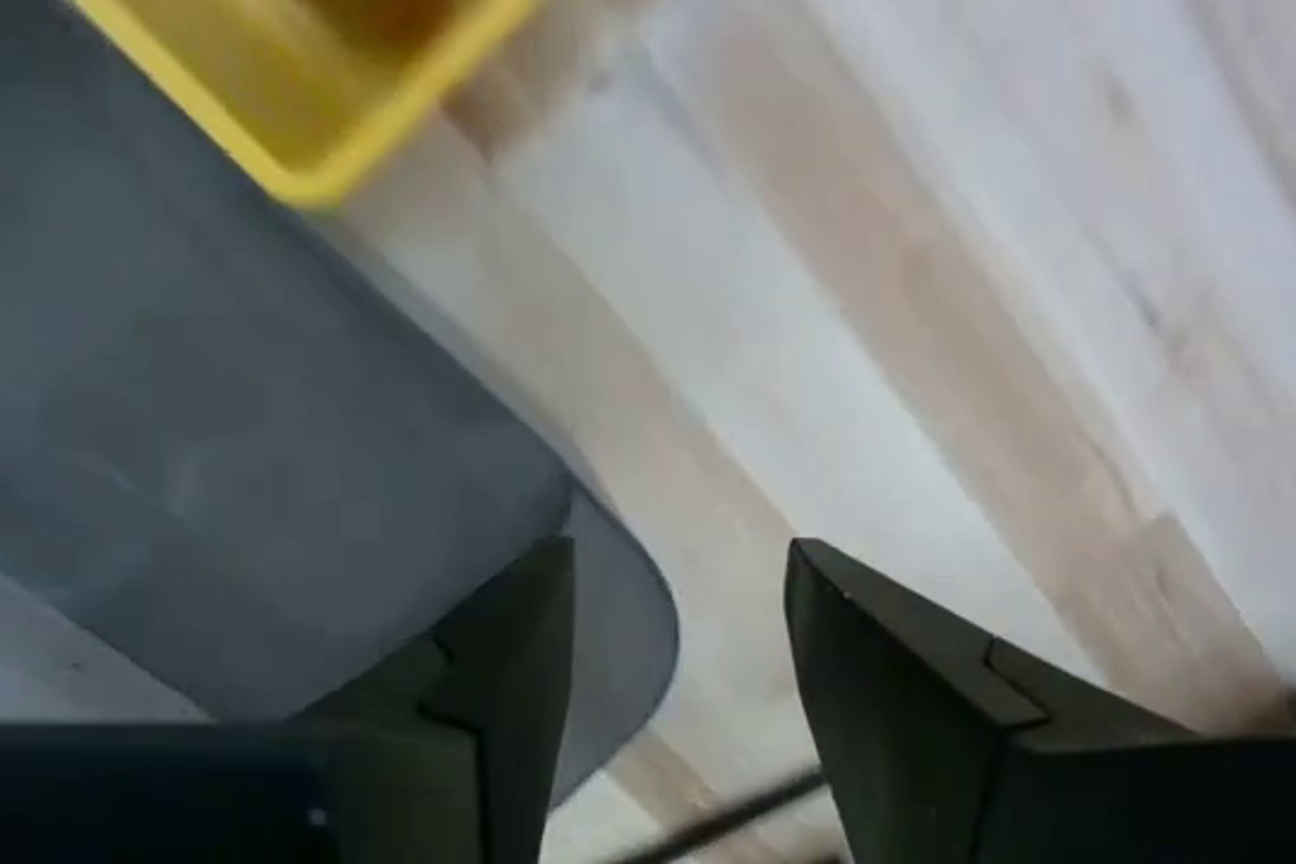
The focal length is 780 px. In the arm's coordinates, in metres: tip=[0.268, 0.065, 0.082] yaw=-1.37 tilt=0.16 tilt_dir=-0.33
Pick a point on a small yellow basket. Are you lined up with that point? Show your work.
Small yellow basket: pixel (308, 80)
Spot straight below the gripper: (623, 424)
Error right in the picture ~ -0.070 m
Error up in the picture ~ 0.081 m
Picture right, in the arm's axes = (cos(yaw), sin(yaw)) = (cos(-1.37), sin(-1.37)) = (0.199, -0.980)
Picture up, in the arm's axes = (-sin(yaw), cos(yaw)) = (0.980, 0.199)
Move = error right * picture right + error up * picture up = -0.070 * (0.199, -0.980) + 0.081 * (0.980, 0.199) = (0.065, 0.085) m
Target = tip + move = (0.268, 0.065) + (0.065, 0.085) = (0.333, 0.150) m
Length of the move = sqrt(0.065**2 + 0.085**2) = 0.107 m
Lined up (within 0.02 m)? 0.107 >= 0.02, so no
